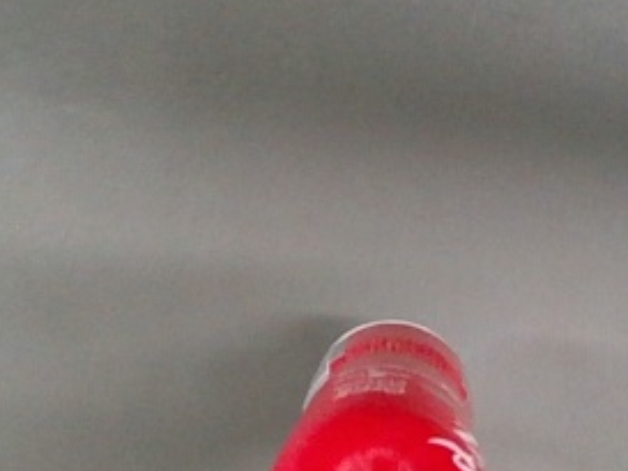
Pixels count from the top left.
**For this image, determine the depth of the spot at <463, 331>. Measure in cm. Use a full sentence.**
Seen from the camera, the spot at <463, 331> lies at a depth of 37.3 cm.

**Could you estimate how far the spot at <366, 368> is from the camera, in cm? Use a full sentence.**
Along the camera's viewing axis, the spot at <366, 368> is 20.7 cm out.

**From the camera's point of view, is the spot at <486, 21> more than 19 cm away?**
yes

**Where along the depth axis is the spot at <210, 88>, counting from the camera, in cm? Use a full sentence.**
Along the camera's viewing axis, the spot at <210, 88> is 37.9 cm out.

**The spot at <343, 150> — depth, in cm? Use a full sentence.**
The image puts the spot at <343, 150> at a depth of 37.4 cm.

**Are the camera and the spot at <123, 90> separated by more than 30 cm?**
yes

